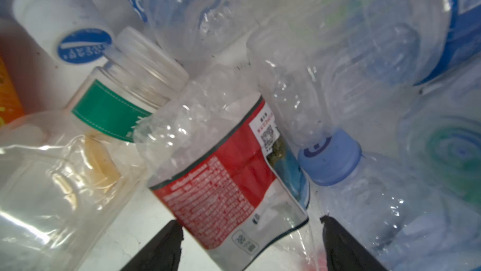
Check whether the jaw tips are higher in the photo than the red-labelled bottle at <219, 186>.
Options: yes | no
no
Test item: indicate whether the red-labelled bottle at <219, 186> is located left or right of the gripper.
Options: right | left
left
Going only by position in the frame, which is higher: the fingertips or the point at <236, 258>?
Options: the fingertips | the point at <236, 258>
the fingertips
